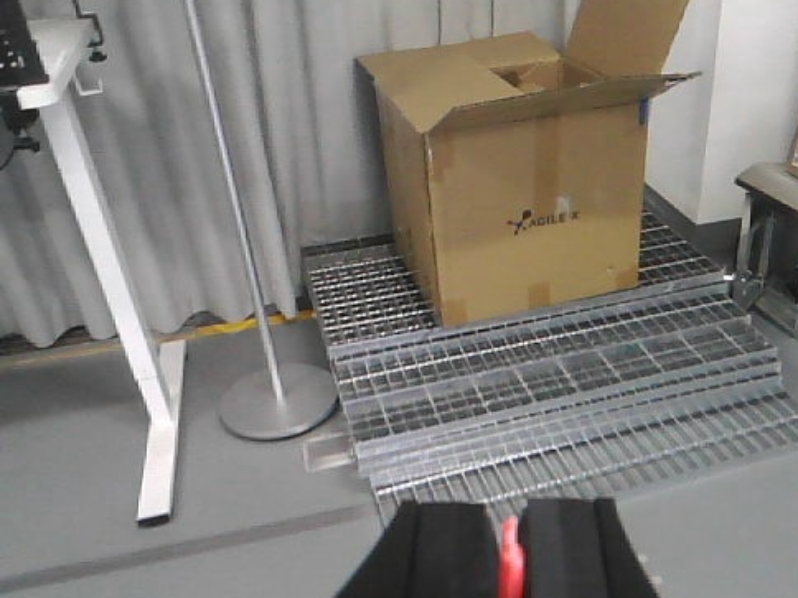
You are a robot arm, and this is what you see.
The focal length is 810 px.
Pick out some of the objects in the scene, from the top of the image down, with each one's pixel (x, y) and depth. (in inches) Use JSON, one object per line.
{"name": "white table", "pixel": [61, 43], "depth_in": 53.9}
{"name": "metal grate", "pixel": [360, 297], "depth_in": 75.1}
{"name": "metal grate", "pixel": [457, 353], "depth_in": 69.6}
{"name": "metal grate", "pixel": [627, 366], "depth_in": 69.4}
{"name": "metal grate", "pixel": [502, 437], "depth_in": 64.9}

